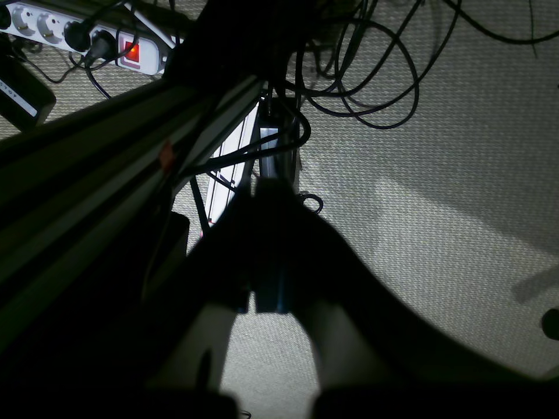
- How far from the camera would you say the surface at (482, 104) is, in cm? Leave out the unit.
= 40.2
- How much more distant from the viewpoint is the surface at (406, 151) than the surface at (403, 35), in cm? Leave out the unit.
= 7.5
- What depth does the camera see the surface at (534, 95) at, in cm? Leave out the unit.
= 39.1
